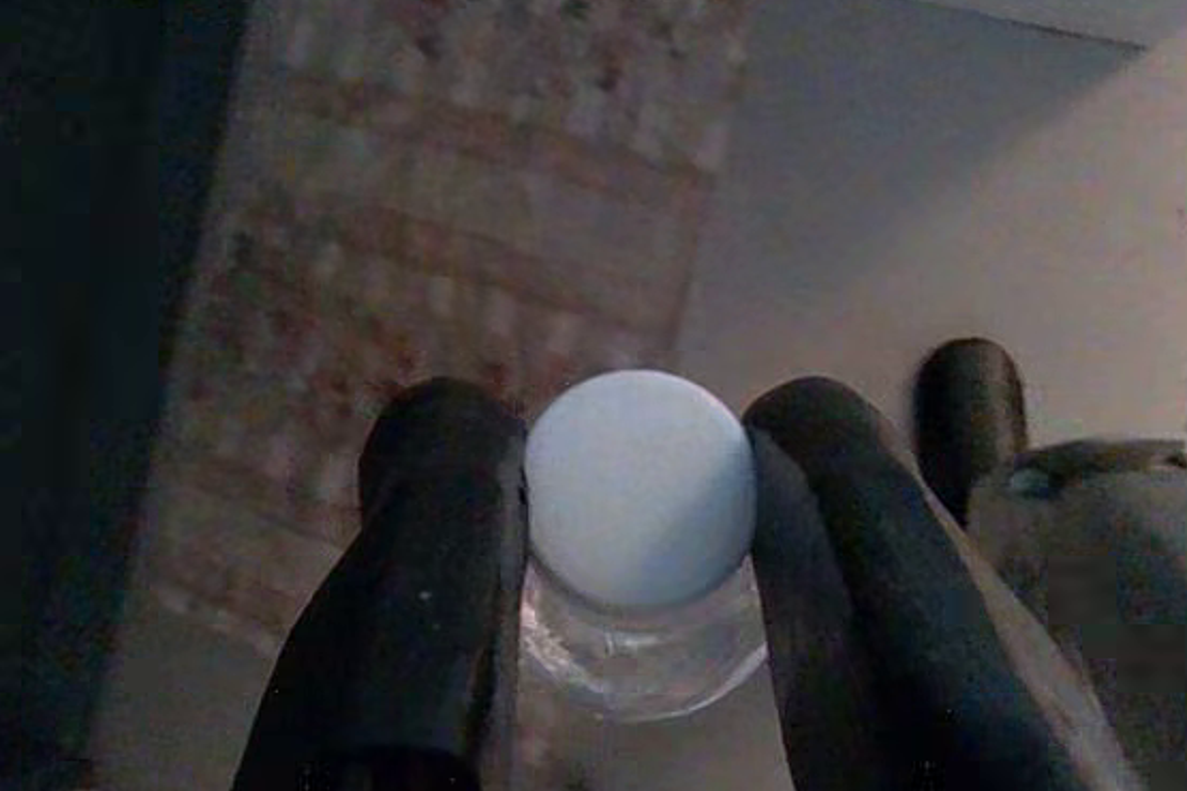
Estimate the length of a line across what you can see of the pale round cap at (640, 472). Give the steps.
True span ≈ 2.5 cm
Edges: (640, 370), (640, 606)
Span in pixels = 606 − 370 = 236 px
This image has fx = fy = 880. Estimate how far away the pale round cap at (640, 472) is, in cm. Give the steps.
Depth = focal length × true span ÷ span in pixels = 880 × 2.5 ÷ 236 = 9.3 cm
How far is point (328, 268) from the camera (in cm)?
75.2
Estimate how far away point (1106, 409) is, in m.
0.607
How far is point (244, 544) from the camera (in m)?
0.796
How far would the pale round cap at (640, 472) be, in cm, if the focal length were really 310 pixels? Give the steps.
Depth = focal length × true span ÷ span in pixels = 310 × 2.5 ÷ 236 = 3.3 cm
